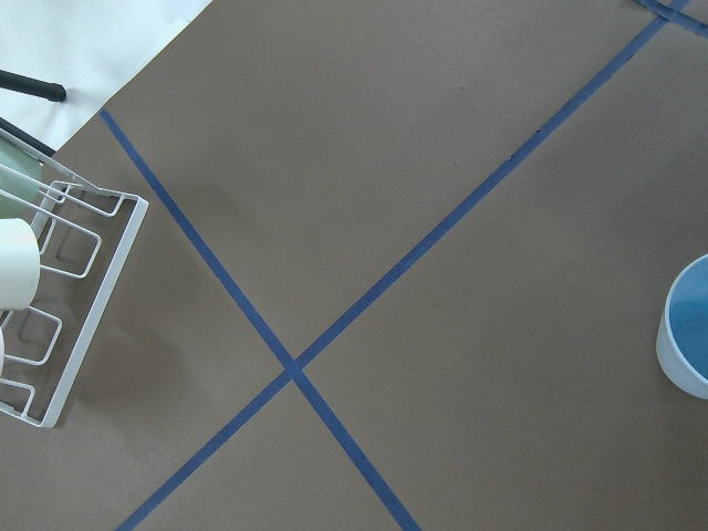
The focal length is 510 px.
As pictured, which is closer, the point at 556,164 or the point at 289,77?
the point at 556,164

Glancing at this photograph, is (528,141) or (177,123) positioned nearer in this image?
(528,141)

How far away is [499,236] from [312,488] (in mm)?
226

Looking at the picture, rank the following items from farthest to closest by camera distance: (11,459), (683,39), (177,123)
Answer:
(177,123), (11,459), (683,39)

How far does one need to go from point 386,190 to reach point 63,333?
13.07 inches

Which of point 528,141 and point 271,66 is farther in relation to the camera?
point 271,66

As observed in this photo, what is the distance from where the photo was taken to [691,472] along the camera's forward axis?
0.30 metres

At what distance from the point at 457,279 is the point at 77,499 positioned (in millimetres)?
360

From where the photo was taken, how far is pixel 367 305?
397mm

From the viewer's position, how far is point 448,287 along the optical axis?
38.0 centimetres

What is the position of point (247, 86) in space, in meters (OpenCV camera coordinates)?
(-0.108, -0.183, 0.517)

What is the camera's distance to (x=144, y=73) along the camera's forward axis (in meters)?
0.58

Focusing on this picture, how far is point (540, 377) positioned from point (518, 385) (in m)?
0.01

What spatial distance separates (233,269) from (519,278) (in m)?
0.24

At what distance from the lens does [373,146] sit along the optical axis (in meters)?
0.44

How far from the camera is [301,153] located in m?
0.47

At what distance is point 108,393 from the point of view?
1.476ft

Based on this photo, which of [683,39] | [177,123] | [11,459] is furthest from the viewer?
[177,123]

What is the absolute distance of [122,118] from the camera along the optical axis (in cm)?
56.5

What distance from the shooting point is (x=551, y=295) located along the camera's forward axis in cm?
35.4

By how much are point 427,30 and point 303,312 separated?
0.909ft

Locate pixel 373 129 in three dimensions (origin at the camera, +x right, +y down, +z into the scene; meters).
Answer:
(0.016, -0.121, 0.449)

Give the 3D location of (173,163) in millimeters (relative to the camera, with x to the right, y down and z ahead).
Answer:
(-182, -106, 516)
